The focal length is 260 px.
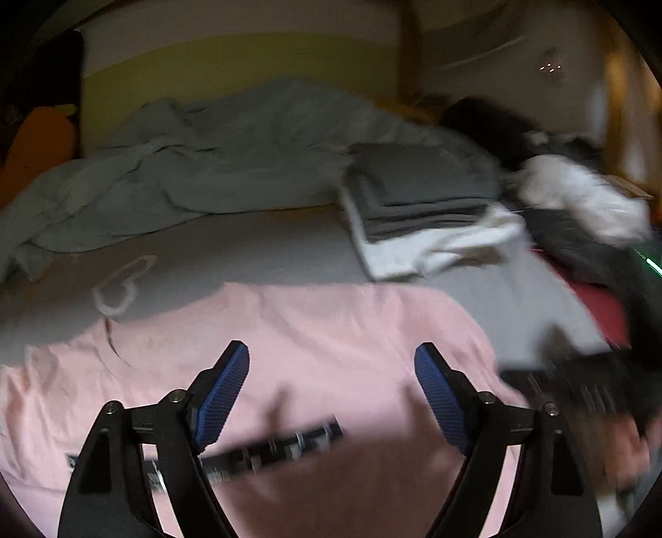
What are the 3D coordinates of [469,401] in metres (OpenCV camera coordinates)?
(0.046, 0.041, 0.067)

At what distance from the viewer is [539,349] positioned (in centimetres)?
18.3

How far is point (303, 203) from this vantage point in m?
0.44

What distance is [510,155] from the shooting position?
0.47 meters

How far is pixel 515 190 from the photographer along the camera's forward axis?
0.46 meters

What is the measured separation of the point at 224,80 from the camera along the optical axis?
0.68 m

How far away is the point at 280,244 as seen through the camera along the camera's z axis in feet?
1.13

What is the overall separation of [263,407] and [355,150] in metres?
0.31

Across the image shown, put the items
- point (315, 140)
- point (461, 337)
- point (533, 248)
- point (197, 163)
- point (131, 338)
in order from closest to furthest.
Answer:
point (461, 337) → point (131, 338) → point (533, 248) → point (197, 163) → point (315, 140)

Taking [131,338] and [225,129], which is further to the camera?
[225,129]

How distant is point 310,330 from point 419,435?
122mm

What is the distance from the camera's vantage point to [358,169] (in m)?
0.31

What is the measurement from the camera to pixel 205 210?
41.8 centimetres

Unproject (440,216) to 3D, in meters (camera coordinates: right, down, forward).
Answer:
(0.123, -0.066, 0.258)

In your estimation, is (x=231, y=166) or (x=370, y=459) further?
(x=231, y=166)

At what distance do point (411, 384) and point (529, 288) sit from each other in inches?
8.67

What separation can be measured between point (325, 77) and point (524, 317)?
1107mm
